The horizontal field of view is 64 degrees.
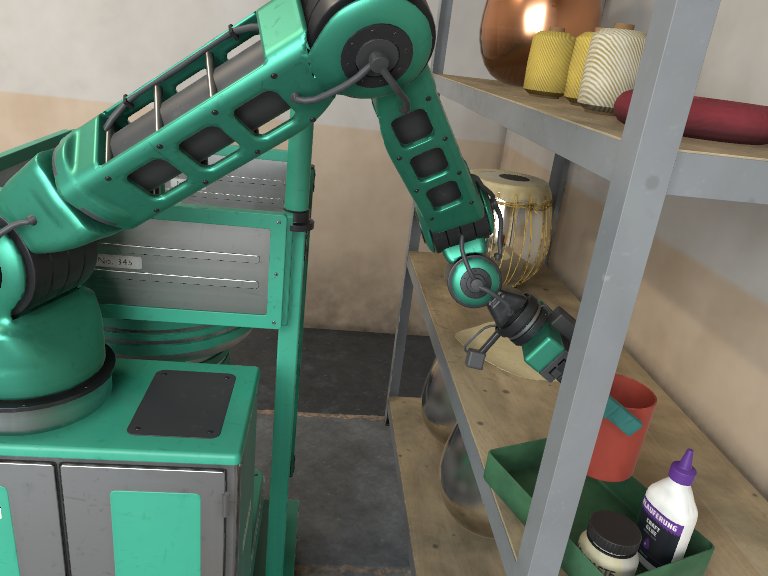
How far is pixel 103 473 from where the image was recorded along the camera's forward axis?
691 millimetres

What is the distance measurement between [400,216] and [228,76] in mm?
2096

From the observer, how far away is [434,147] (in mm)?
639

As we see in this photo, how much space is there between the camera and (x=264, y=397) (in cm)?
222.3

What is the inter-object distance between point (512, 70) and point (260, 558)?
49.03 inches

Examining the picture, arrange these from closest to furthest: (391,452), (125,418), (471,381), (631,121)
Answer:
(631,121)
(125,418)
(471,381)
(391,452)

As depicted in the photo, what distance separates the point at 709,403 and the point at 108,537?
3.306ft

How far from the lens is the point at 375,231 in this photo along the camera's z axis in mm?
2646

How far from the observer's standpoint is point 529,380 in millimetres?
1238

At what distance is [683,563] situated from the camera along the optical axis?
754 mm

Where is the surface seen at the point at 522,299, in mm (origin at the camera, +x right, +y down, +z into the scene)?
(179, 15, 796)

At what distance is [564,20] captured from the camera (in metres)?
1.36

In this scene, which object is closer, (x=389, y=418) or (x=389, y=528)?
(x=389, y=528)

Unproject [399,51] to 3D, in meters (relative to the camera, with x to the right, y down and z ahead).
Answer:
(0.013, -0.196, 0.511)

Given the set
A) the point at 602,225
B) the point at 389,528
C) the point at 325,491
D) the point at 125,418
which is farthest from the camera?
the point at 325,491

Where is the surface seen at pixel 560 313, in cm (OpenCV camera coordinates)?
(23.2, 3.3, 81.0)

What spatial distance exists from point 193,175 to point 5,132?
2259 mm

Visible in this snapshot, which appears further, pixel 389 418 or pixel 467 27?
pixel 467 27

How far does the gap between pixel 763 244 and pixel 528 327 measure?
50.7 centimetres

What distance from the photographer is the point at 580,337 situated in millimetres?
642

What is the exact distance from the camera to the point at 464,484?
4.817ft

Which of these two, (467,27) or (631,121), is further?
(467,27)

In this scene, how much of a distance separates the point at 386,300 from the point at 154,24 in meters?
1.43
